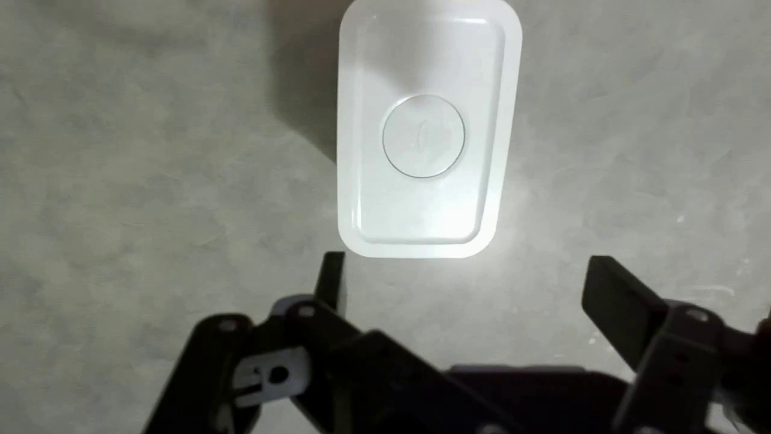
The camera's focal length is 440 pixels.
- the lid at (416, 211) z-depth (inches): 11.2
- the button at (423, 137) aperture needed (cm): 5.0
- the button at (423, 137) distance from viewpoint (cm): 27.1
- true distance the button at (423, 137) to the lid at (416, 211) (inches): 1.9
